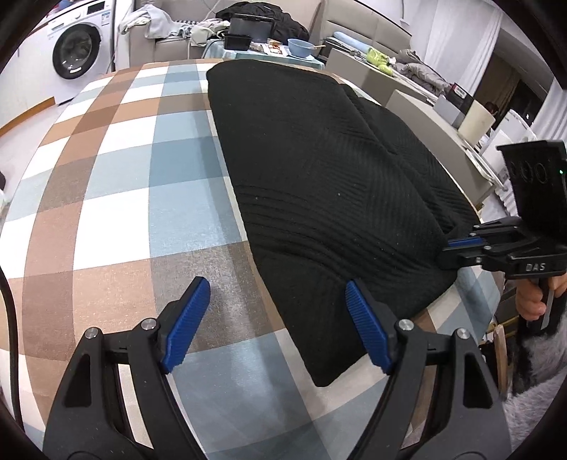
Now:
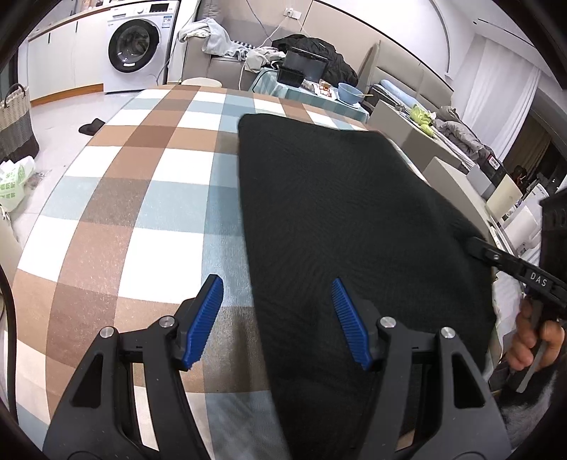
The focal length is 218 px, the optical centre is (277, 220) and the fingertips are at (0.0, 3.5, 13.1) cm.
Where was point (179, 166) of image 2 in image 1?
[123, 135]
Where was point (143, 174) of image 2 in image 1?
[90, 152]
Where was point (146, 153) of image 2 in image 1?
[92, 133]
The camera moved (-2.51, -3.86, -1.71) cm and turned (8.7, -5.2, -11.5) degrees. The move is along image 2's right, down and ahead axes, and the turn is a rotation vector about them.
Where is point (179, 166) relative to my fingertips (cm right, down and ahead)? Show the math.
In image 1: (123, 135)
Lens distortion: too large to triangulate
Depth ≈ 26.2 cm
Right of the camera ≈ -13.0 cm
Down from the camera ≈ -7.2 cm
Offset = (right, down, depth) - fingertips = (-13.0, -7.2, 26.2) - (0.0, 3.5, 13.1) = (-13.0, -10.7, 13.1) cm
Between the fingers? no
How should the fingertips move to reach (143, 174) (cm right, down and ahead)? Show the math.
In image 1: (90, 152)
Lens distortion: too large to triangulate
Depth ≈ 23.6 cm
Right of the camera ≈ -17.0 cm
Down from the camera ≈ -5.8 cm
Offset = (right, down, depth) - fingertips = (-17.0, -5.8, 23.6) - (0.0, 3.5, 13.1) = (-17.0, -9.3, 10.5) cm
Between the fingers? no
